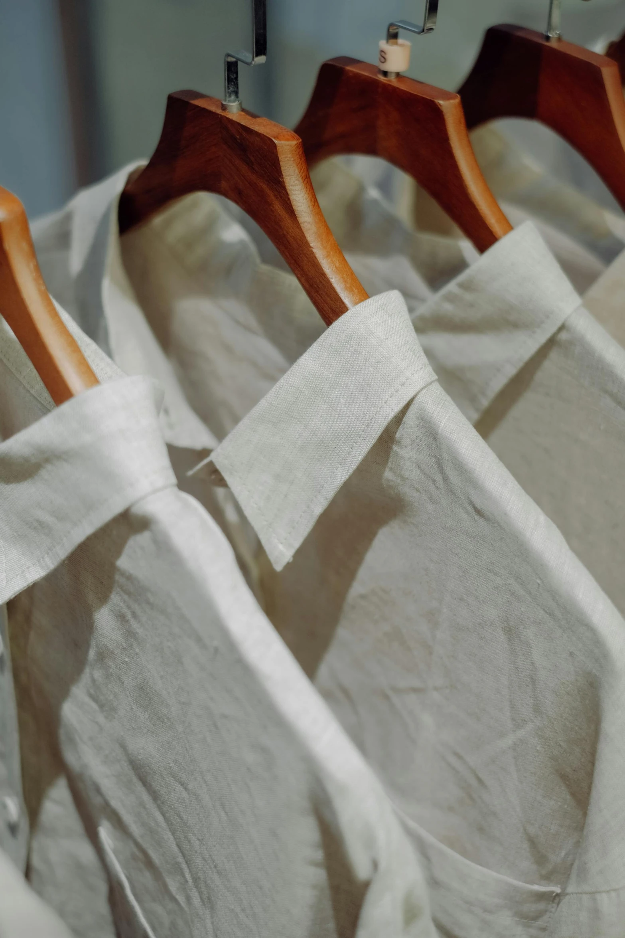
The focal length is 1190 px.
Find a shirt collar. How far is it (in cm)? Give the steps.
Pixel: (120, 302)
Edge pixels: (75, 198), (190, 448)
Size in pixels = √((190 - 75)² + (448 - 198)²) = 275 px
Real size ≈ 15.9 cm
Distance = focal length × real size / size in pixels = 1190 × 15.9 / 275 = 68.8 cm
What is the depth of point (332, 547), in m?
0.670
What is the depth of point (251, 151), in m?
0.593
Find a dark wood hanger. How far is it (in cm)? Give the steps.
Pixel: (250, 185)
Edge pixels: (164, 123), (366, 295)
Size in pixels = √((366 - 164)² + (295 - 123)²) = 265 px
Real size ≈ 13.4 cm
Distance = focal length × real size / size in pixels = 1190 × 13.4 / 265 = 60.2 cm
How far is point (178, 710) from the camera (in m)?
0.528
